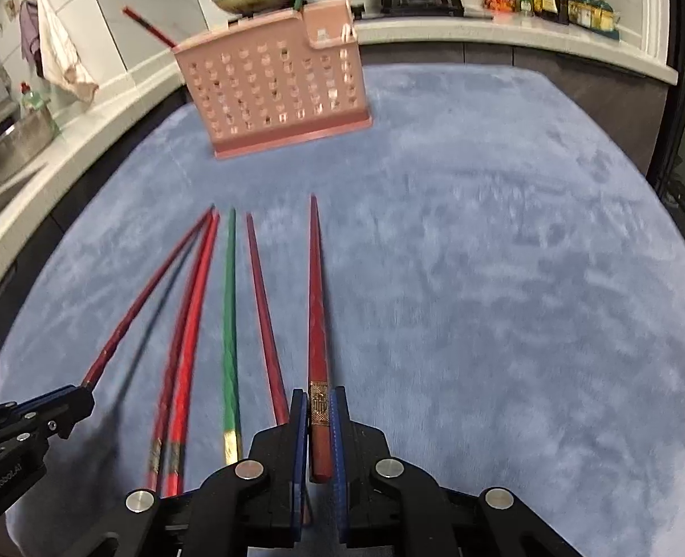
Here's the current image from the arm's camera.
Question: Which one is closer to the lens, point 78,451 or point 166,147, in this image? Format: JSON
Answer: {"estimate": "point 78,451"}

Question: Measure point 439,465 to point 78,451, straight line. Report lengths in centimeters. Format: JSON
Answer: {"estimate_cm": 23.1}

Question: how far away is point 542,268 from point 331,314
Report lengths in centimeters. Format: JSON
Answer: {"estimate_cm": 14.2}

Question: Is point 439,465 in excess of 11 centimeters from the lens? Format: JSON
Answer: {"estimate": true}

